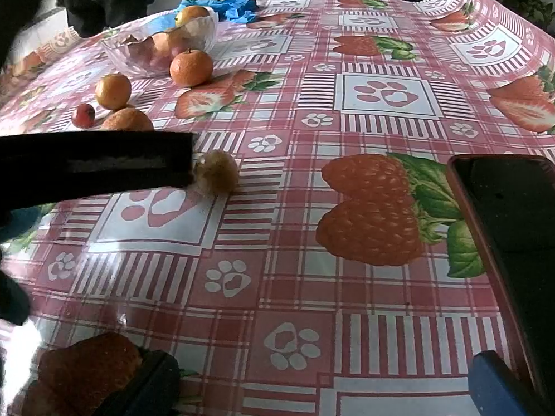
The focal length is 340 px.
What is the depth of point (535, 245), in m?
0.134
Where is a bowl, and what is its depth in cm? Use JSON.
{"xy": [131, 62], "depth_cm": 25.5}
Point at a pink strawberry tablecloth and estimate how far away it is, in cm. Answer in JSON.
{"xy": [387, 90], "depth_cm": 24.1}
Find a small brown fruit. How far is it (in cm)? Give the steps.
Position in the image: (218, 172)
Edge pixels: (210, 197), (222, 150)
Span in pixels = √((222 − 210)² + (197 − 150)²) = 49 px
Physical span ≈ 2.4 cm
Distance from the camera = focal length × physical span ÷ span in pixels = 340 × 2.4 ÷ 49 = 16.7 cm
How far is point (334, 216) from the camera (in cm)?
15.9
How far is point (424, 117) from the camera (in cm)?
21.7
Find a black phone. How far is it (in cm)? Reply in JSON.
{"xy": [554, 279], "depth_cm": 12.4}
